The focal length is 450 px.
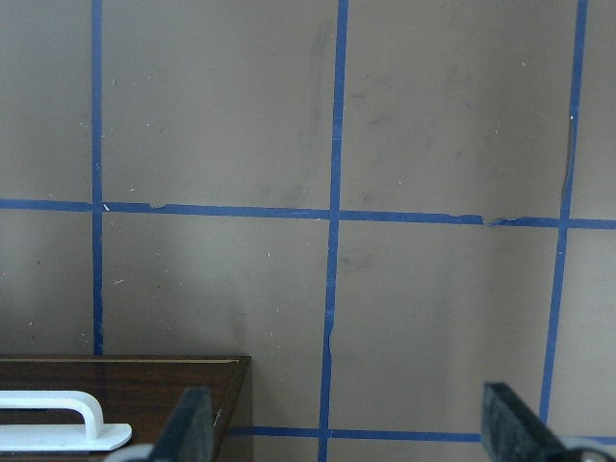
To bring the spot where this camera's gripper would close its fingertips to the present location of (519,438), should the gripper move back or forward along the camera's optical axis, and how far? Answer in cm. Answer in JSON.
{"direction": "back", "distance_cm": 4.2}

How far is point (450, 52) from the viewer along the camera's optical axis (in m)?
0.442

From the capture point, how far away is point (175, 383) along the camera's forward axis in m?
0.415

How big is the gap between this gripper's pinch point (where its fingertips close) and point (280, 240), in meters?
0.309

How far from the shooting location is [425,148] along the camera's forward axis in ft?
1.484

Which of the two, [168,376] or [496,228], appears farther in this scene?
[496,228]

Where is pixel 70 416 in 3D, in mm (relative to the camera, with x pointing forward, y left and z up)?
(354, 190, -146)

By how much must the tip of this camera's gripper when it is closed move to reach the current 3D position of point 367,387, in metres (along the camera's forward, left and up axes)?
(0.320, -0.050, -0.108)

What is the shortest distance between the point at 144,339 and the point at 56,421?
0.424 ft

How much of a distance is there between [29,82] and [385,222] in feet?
1.263

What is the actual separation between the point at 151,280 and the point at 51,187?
0.455 ft

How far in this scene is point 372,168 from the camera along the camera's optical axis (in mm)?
454

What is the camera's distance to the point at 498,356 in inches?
18.76

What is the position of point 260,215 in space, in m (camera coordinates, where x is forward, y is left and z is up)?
(0.460, 0.050, 0.018)

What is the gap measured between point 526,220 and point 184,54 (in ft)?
1.264

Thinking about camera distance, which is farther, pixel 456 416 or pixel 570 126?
pixel 456 416

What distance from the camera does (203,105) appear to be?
0.447 meters

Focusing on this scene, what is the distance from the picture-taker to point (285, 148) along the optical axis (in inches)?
17.80

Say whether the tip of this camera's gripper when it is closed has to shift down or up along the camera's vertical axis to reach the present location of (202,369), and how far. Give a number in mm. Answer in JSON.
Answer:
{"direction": "down", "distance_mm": 78}

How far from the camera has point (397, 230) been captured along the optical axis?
1.514 feet

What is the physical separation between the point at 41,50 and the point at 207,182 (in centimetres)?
20.7

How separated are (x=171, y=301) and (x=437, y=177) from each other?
304mm

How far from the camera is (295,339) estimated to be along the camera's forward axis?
0.474 meters

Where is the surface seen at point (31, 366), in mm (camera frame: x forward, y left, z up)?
(446, 279, -134)
